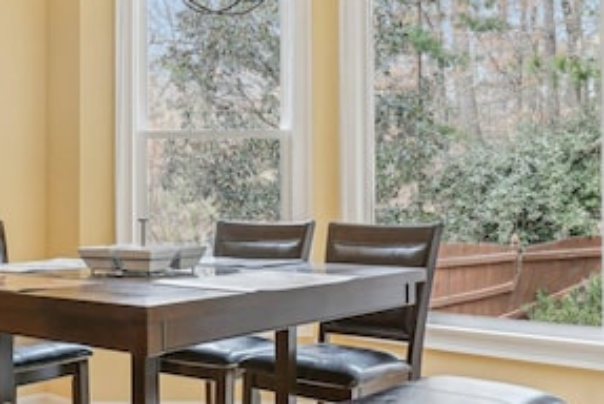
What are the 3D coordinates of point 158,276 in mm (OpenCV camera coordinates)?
(-400, 209, 2294)

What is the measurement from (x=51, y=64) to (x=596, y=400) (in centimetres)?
307

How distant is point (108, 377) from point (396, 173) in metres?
1.74

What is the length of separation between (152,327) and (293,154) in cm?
248

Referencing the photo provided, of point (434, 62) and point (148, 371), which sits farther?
point (434, 62)

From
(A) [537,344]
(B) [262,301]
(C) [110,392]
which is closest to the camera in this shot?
(B) [262,301]

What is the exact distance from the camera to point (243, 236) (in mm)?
3306

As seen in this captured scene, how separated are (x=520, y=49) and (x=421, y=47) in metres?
0.47

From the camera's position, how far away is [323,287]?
2113mm

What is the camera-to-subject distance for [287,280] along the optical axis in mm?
2172

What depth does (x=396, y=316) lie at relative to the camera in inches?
119

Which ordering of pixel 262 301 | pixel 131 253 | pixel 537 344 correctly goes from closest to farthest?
1. pixel 262 301
2. pixel 131 253
3. pixel 537 344

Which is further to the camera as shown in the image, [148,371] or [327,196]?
[327,196]

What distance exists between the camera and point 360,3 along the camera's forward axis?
4024 millimetres

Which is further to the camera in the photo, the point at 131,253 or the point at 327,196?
the point at 327,196

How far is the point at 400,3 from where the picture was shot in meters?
3.97

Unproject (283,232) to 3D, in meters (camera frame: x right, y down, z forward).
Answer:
(-0.08, 0.12, 3.21)

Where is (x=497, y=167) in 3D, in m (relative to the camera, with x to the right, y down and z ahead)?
(0.85, -0.15, 3.70)

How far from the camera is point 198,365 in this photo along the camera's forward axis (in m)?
2.83

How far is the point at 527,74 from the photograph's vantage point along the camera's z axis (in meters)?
3.63

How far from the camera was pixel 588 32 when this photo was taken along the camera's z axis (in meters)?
3.47

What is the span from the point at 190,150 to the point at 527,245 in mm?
1679

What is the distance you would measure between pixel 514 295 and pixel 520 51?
105 centimetres
